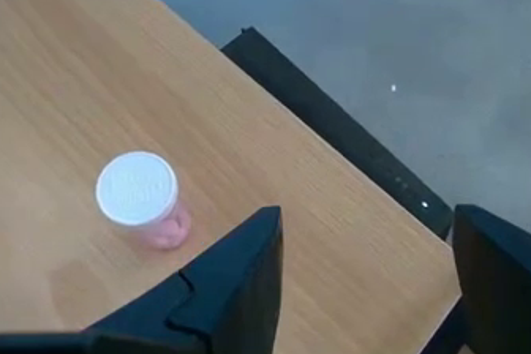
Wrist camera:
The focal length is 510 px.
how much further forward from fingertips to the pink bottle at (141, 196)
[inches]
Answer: 2.3 inches.
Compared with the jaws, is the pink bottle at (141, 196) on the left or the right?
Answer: Left.
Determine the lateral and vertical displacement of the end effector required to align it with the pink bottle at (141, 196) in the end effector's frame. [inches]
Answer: Left: 2.9 inches, down: 0.9 inches.
